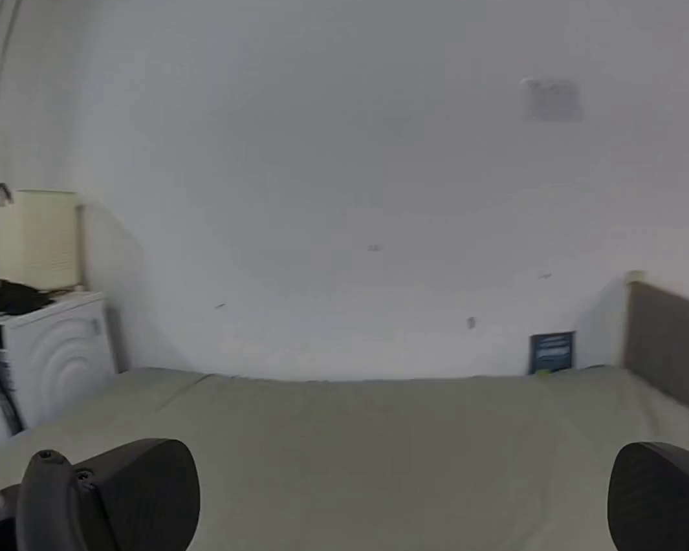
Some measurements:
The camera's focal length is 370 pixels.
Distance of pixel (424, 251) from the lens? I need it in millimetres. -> 1247 mm
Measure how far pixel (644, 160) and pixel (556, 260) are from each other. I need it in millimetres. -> 531 mm
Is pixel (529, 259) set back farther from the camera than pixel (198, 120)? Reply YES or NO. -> NO
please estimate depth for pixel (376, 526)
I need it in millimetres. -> 568 mm
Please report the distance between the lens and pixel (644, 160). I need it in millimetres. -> 992 mm
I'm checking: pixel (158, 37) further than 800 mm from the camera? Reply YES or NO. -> YES
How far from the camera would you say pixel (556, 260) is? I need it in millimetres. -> 1142 mm
